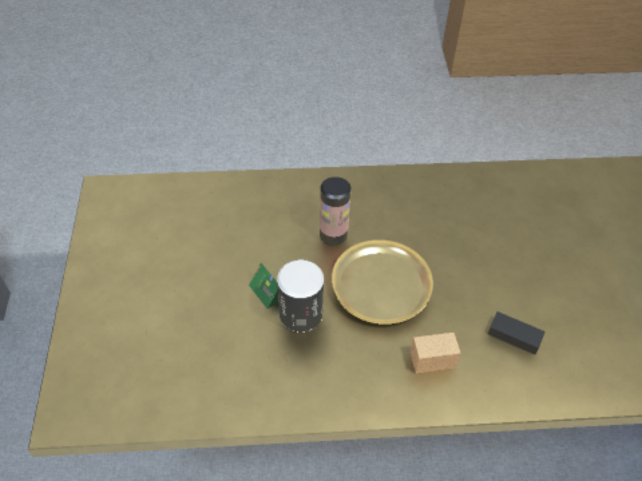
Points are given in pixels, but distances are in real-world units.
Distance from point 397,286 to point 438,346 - 0.16 metres
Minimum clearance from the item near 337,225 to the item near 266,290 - 0.14 metres
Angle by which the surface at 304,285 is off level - 1 deg
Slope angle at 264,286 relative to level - 59 deg
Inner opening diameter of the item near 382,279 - 0.17 metres
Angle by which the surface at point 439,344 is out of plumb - 90 deg
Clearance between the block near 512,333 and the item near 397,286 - 0.11 metres
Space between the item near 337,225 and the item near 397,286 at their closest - 0.03 metres
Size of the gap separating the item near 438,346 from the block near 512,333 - 0.07 metres
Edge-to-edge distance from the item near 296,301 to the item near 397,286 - 0.03 metres
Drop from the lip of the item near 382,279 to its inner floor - 0.02 metres
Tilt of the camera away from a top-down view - 39 deg
